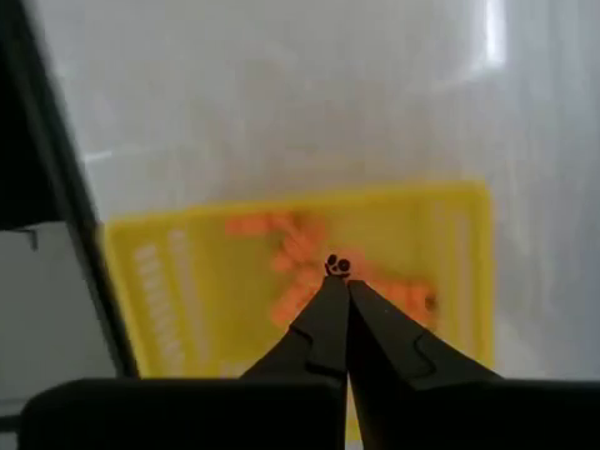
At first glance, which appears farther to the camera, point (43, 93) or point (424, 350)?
point (43, 93)

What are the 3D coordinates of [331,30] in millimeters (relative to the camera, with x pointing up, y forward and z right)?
(94, 195, 15)

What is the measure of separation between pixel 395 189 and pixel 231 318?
11.8 cm

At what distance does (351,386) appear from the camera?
9.1 cm

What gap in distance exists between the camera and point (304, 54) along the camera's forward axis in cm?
19.9

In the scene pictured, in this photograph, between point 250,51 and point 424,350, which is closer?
point 424,350

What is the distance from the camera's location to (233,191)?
0.225 metres

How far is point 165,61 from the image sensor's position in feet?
0.685

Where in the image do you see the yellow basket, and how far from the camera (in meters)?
[181, 281], 0.222 meters

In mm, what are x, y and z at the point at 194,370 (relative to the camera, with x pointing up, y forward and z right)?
(-81, 227, -59)

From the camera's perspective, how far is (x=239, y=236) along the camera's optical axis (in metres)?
0.222

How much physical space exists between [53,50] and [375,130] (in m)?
0.173

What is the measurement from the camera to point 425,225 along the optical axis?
213mm

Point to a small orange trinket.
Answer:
[339, 264]

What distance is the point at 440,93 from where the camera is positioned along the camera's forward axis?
0.197 meters

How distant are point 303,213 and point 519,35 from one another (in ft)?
0.438

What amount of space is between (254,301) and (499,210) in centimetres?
14.2

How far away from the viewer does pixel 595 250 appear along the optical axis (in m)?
0.208

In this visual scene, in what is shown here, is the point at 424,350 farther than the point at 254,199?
No
